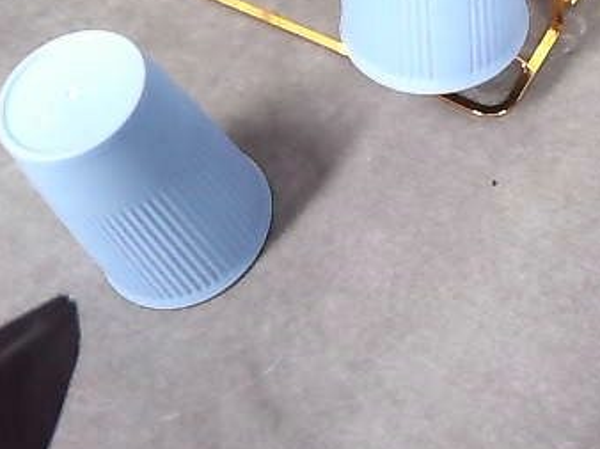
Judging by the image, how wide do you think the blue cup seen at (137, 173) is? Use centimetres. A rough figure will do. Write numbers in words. Seven centimetres.
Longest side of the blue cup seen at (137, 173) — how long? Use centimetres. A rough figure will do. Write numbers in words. Twelve centimetres.
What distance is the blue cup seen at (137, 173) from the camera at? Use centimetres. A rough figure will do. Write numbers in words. Twenty-eight centimetres.
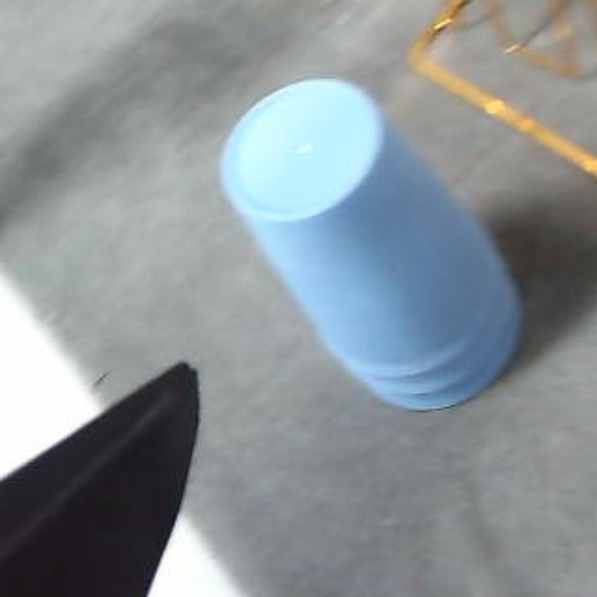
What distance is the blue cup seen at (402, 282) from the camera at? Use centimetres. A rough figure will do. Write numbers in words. Thirty centimetres.
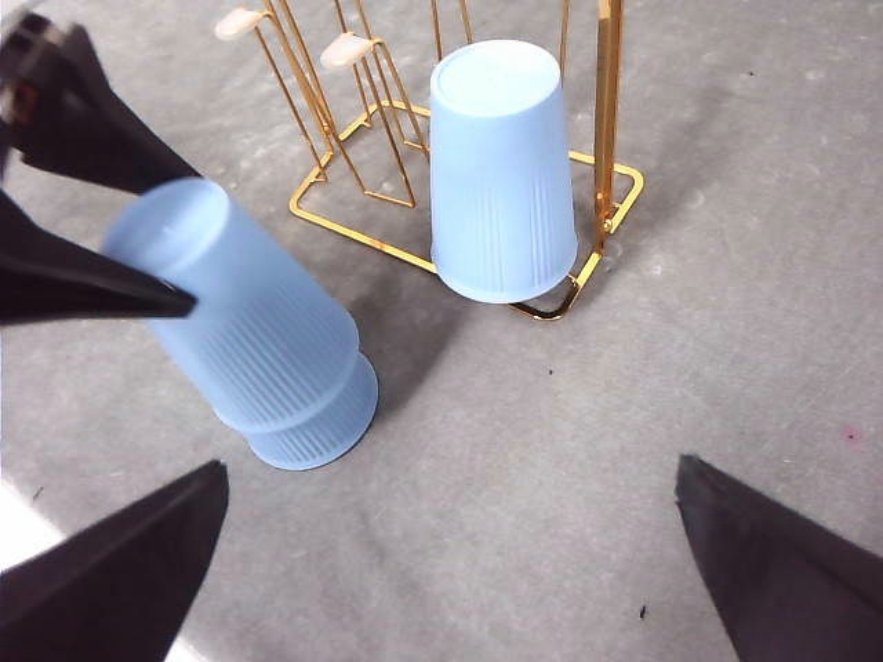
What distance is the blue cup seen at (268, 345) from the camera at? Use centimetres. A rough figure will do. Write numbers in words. Twenty-seven centimetres.
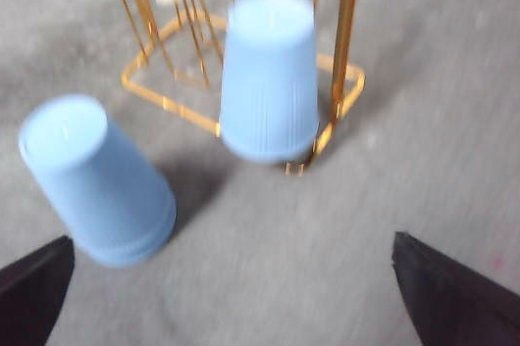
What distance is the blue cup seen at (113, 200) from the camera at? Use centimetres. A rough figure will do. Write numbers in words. Thirty centimetres.
